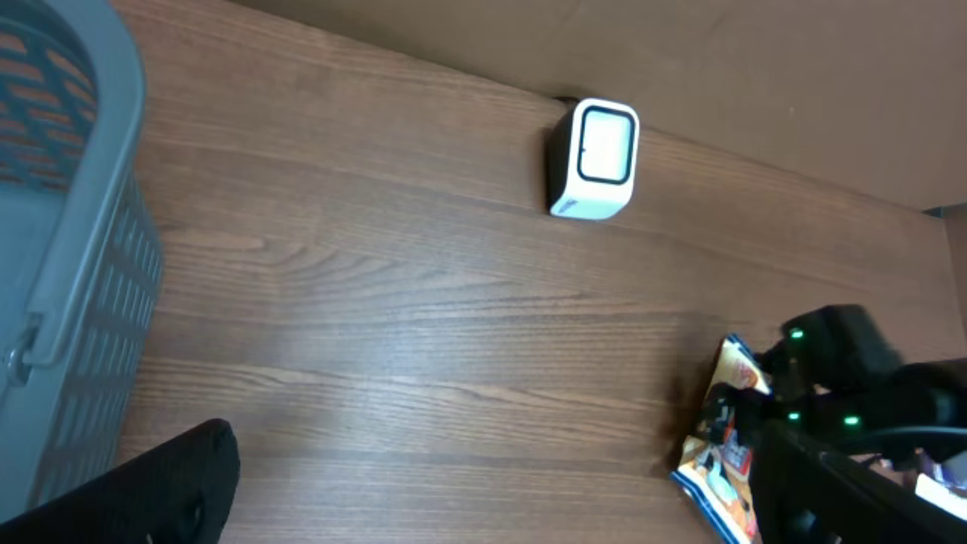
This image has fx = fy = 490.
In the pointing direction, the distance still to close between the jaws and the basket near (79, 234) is 4.3 inches.
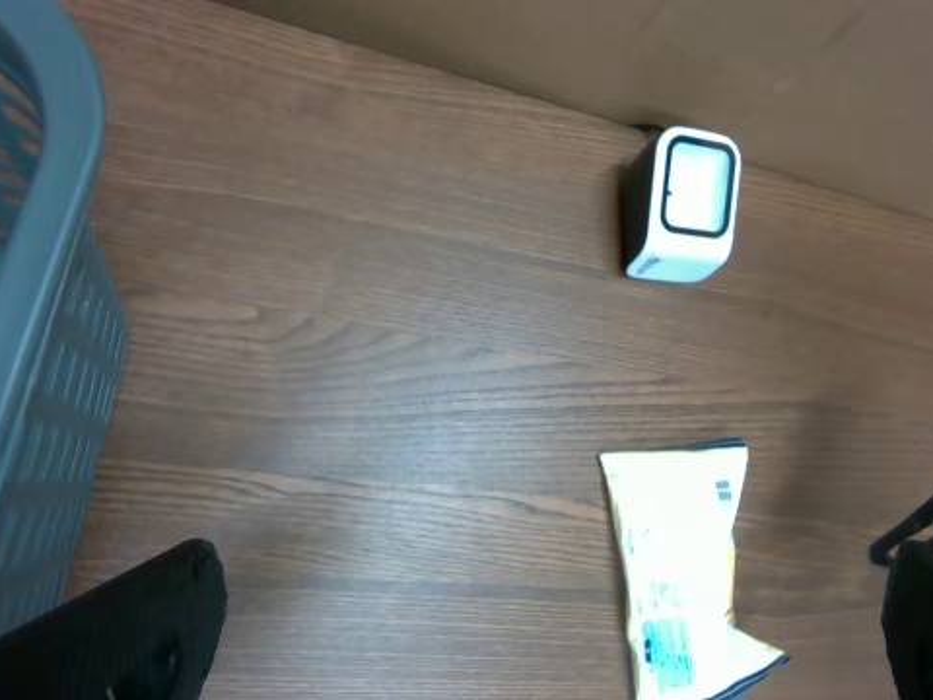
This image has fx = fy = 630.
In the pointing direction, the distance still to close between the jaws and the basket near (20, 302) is 4.3 inches.
